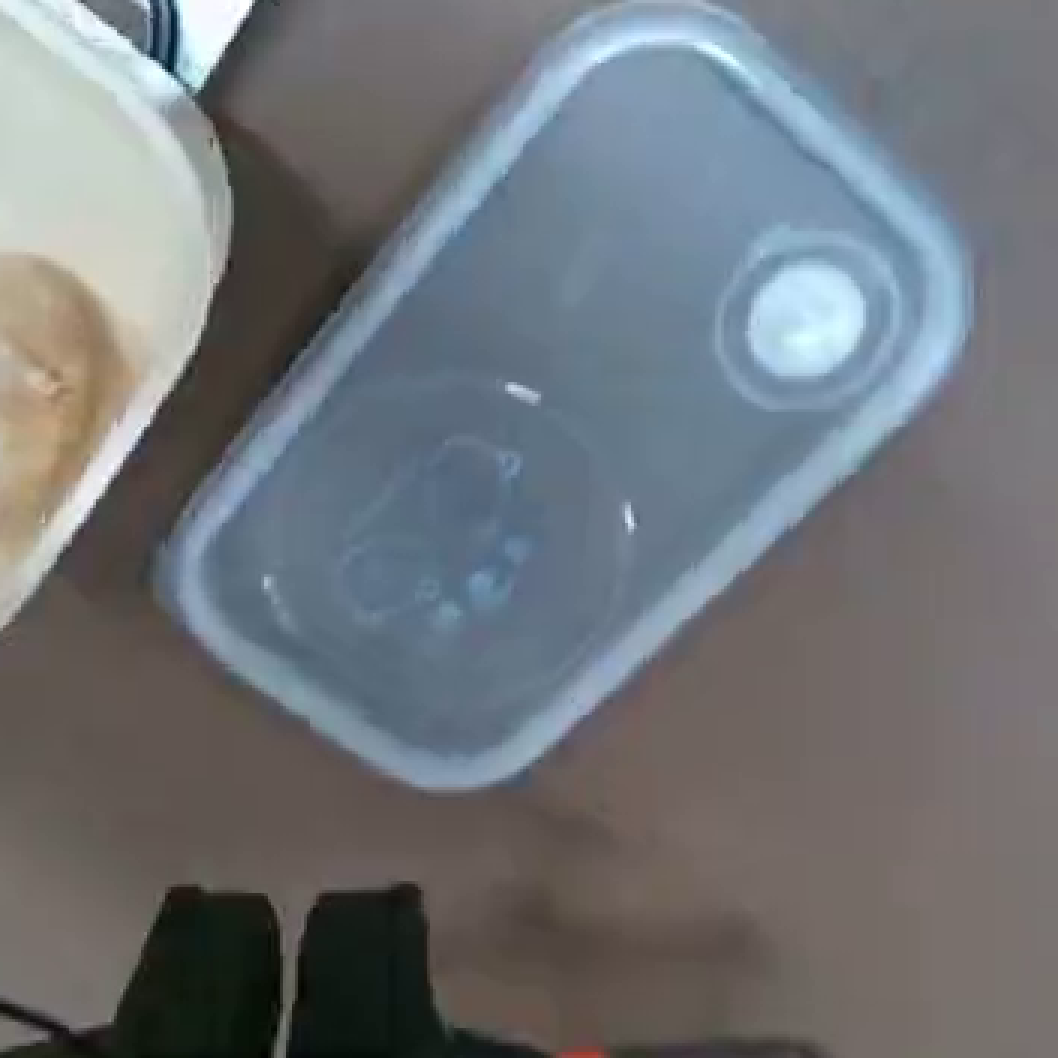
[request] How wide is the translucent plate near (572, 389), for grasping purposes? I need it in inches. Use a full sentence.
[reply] The width of the translucent plate near (572, 389) is 4.7 inches.
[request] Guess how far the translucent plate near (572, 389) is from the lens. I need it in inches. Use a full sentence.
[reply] The depth of the translucent plate near (572, 389) is 10.7 inches.
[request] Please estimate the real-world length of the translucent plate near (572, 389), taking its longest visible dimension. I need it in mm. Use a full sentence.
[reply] Along its longest axis, the translucent plate near (572, 389) measures 195 millimeters.
